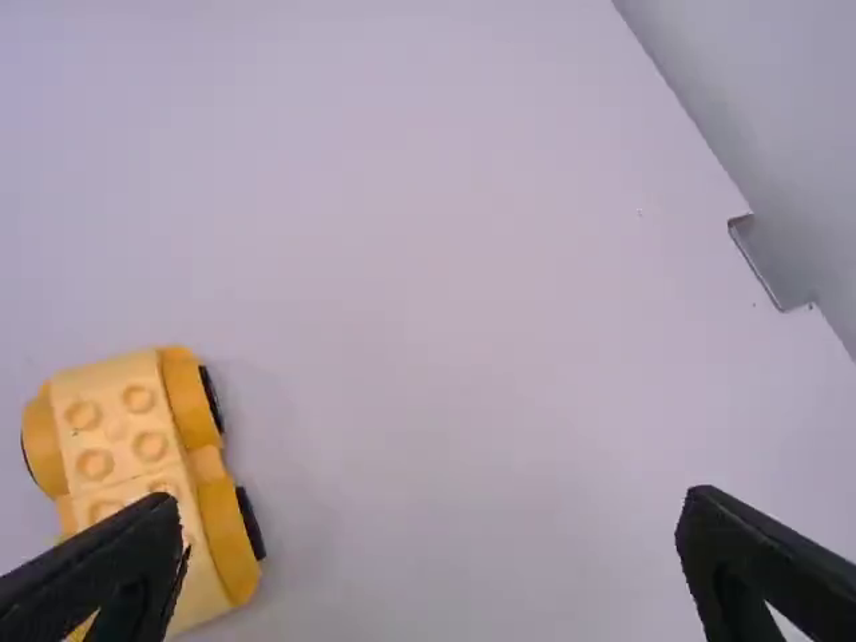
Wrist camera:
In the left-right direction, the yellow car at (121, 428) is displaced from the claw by 9.8 centimetres to the left.
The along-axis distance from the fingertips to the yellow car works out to 6.3 centimetres.
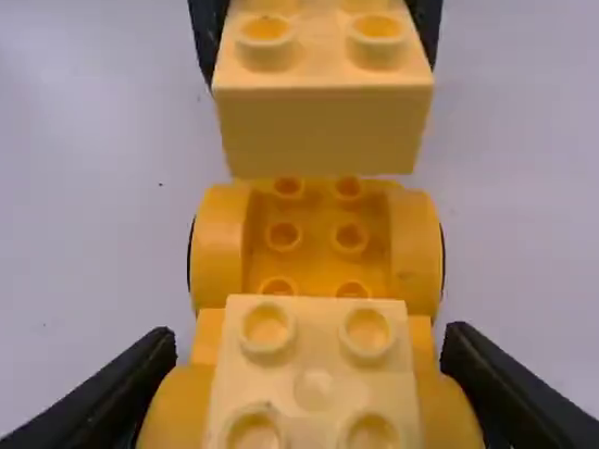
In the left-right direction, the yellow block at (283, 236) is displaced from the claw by 0.7 centimetres to the left.
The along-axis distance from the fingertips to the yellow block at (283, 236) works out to 1.8 centimetres.
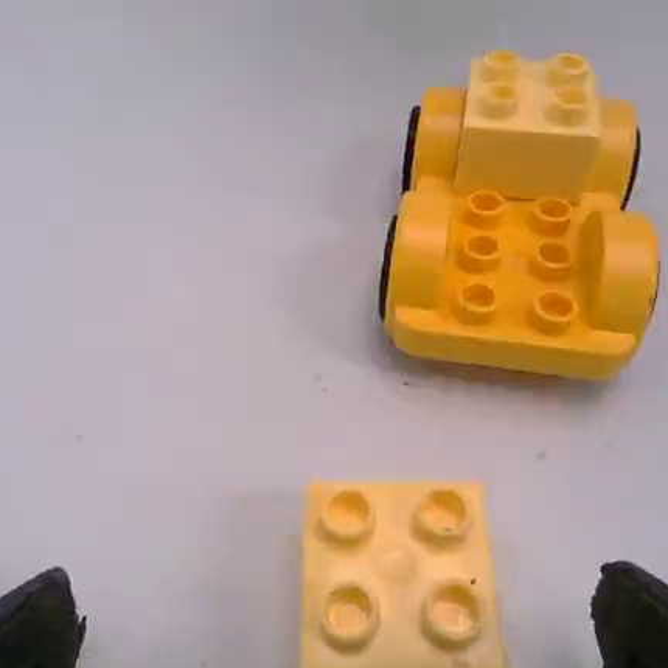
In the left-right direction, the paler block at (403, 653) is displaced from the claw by 1.0 centimetres to the right.
